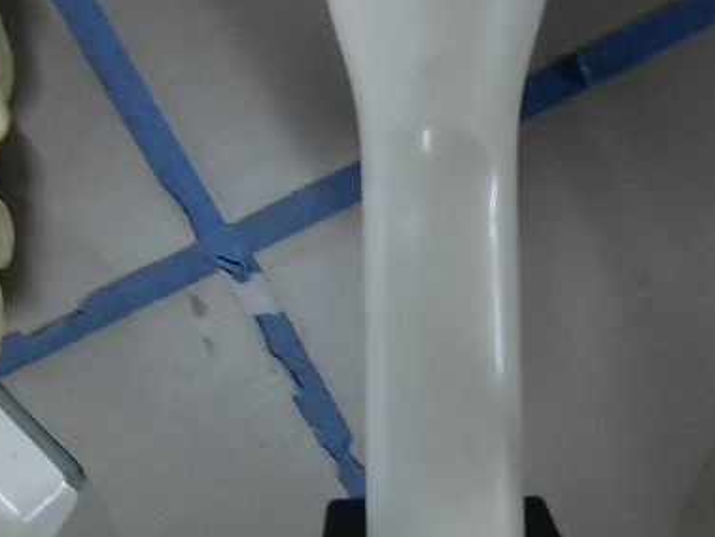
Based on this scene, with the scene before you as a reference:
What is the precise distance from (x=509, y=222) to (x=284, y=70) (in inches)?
4.11

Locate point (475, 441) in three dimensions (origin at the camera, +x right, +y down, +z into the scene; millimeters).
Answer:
(17, 24, 125)

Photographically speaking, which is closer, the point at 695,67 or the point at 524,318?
the point at 695,67

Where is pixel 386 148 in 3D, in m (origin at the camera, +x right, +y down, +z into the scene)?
(0.004, -0.017, 0.126)

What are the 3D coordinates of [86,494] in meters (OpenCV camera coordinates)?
(-0.076, 0.063, 0.249)

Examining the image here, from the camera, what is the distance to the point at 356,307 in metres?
0.23

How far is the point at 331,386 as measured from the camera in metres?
0.24

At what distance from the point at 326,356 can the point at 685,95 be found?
0.11m

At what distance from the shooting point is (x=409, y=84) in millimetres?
123

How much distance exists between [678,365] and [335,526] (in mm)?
130

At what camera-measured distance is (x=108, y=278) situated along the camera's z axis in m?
0.23

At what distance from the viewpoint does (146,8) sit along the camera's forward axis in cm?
20.9

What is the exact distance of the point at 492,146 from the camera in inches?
4.87

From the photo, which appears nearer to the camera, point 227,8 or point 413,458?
point 413,458

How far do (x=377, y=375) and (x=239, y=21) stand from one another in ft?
0.37

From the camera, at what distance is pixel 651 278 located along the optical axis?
231 millimetres

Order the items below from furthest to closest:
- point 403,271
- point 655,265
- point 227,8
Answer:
point 655,265 → point 227,8 → point 403,271

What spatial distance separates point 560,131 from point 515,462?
11.3 centimetres

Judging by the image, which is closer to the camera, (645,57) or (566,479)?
(645,57)

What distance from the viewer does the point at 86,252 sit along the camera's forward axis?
0.747 feet

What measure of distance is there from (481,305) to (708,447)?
0.15 meters

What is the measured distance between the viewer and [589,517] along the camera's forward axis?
253 millimetres

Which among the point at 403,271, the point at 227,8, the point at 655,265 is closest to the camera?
the point at 403,271
